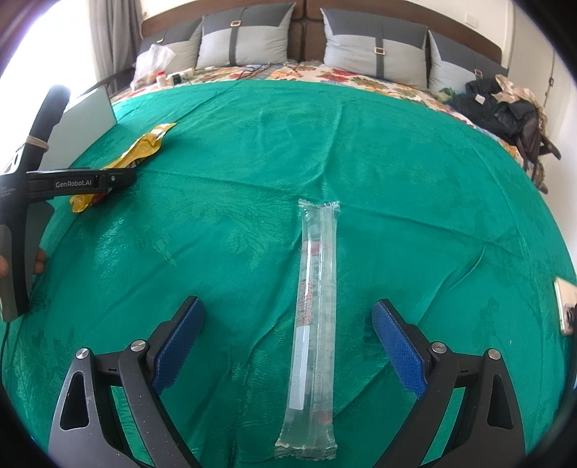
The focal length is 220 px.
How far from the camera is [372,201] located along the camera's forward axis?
0.537 ft

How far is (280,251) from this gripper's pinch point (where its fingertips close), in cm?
2.9

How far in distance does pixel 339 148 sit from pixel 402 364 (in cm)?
20.2

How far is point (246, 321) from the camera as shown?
10.9cm

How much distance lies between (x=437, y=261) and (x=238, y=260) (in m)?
0.14

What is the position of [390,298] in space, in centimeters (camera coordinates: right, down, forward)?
(6.1, 3.6, 11.5)

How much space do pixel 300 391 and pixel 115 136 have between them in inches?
17.55

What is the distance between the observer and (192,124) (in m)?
0.26

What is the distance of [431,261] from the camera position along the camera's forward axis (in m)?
0.13

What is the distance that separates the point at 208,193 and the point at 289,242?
0.08 meters

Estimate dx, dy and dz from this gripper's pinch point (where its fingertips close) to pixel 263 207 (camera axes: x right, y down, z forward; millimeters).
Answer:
(-17, -58, 30)

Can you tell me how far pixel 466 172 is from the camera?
0.20 meters

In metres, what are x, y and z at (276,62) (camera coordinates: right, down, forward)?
(-0.050, -0.911, 0.886)

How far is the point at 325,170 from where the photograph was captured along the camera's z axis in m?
0.19

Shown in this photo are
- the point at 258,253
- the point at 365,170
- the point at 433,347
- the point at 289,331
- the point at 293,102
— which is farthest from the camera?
the point at 293,102

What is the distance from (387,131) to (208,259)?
0.27 m

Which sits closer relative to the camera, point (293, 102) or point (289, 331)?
point (289, 331)

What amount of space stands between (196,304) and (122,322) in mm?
59

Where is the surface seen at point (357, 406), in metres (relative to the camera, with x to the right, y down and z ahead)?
(0.035, 0.082, 0.081)

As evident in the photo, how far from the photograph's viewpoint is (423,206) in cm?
16.2

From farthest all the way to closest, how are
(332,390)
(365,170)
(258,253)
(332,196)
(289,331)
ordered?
1. (365,170)
2. (332,196)
3. (258,253)
4. (289,331)
5. (332,390)

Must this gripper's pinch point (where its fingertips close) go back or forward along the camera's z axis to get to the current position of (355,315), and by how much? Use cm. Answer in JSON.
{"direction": "back", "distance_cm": 1.8}

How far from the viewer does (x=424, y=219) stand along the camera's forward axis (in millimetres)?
153

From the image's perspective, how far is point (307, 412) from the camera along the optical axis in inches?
3.04

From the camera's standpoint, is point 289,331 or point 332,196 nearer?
point 289,331

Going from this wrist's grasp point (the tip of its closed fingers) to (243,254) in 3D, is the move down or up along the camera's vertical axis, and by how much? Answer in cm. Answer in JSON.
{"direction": "up", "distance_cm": 2.6}
